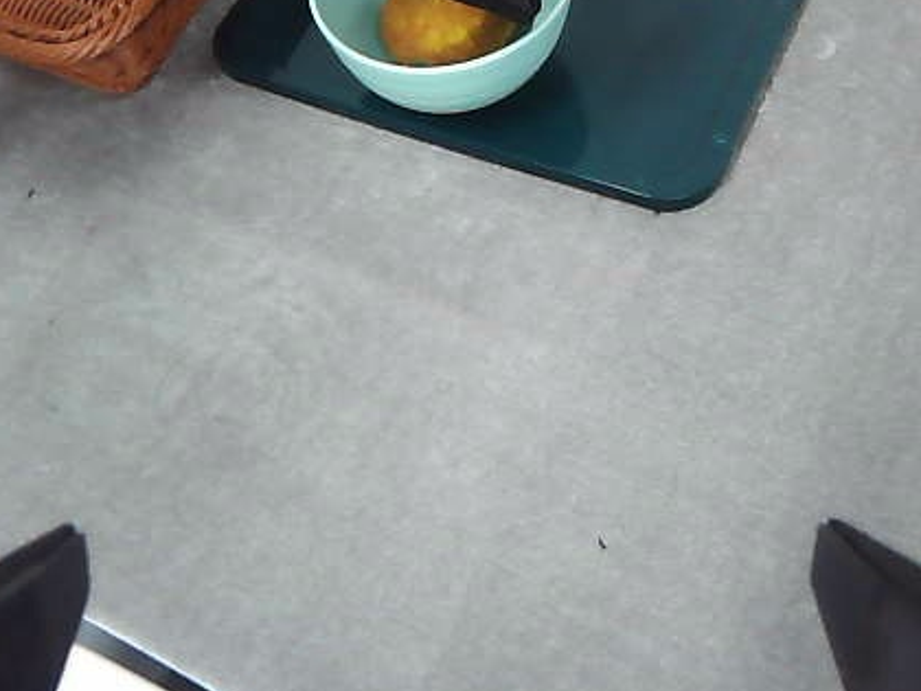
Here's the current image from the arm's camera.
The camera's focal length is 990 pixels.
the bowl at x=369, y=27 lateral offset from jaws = Left 0.04 meters.
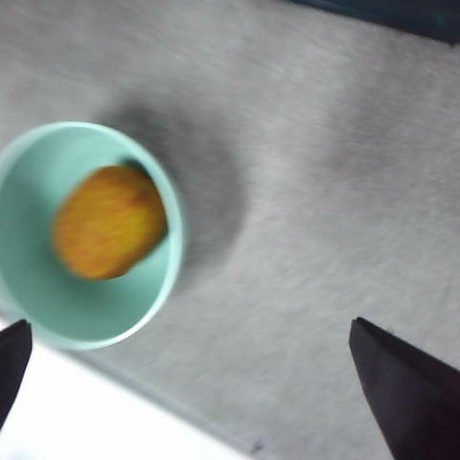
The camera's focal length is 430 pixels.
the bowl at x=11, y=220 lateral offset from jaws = Left 0.11 meters.
